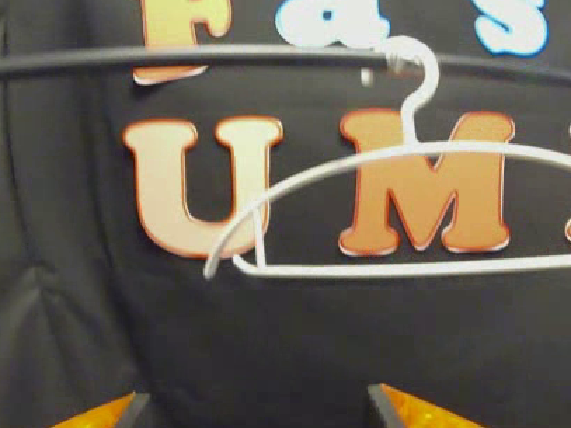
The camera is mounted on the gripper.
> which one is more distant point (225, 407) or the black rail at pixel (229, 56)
Point (225, 407).
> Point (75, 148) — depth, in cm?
Around 91.3 cm.
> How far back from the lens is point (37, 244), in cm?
Around 90.0 cm.
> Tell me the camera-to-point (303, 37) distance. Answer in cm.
Around 86.4 cm.
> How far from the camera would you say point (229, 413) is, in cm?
Around 100.4 cm.
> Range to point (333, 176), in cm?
Around 87.5 cm.
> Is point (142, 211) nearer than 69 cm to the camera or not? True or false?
False.
